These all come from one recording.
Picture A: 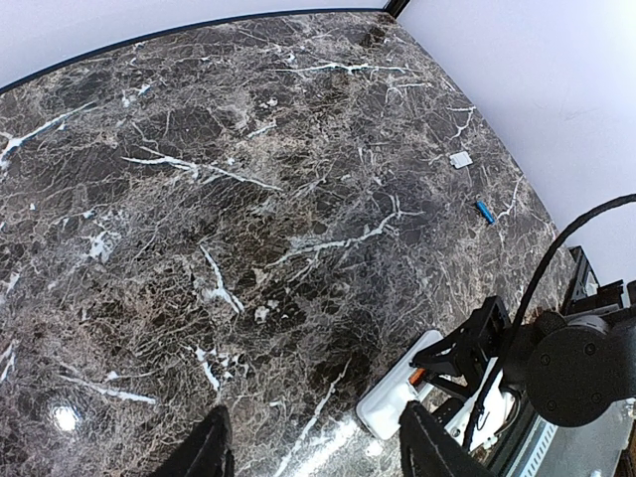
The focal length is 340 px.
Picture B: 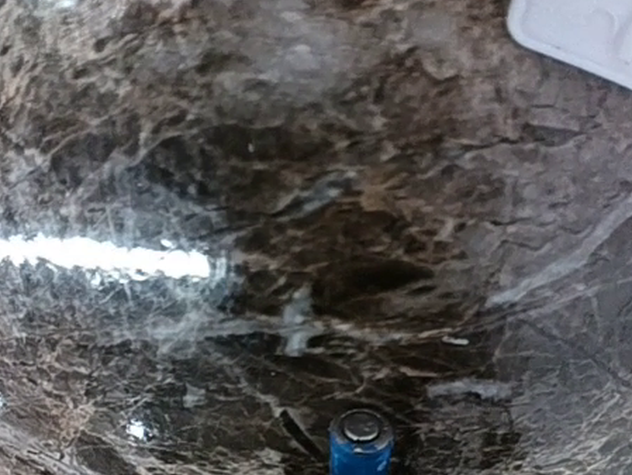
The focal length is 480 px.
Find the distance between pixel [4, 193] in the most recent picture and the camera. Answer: 6.4cm
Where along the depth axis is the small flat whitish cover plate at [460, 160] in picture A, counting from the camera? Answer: 51.2cm
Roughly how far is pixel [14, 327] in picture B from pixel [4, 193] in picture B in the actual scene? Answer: 2.8cm
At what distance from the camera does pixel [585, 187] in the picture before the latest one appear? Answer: 56.3cm
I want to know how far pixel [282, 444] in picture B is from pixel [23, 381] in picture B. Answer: 5.5cm
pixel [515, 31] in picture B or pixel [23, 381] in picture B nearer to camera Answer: pixel [515, 31] in picture B
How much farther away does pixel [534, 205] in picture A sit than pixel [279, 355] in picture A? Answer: 28.6cm
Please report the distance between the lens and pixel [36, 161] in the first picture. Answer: 25.9cm
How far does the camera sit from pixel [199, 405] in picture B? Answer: 8.2cm
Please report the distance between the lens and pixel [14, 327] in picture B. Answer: 7.7cm
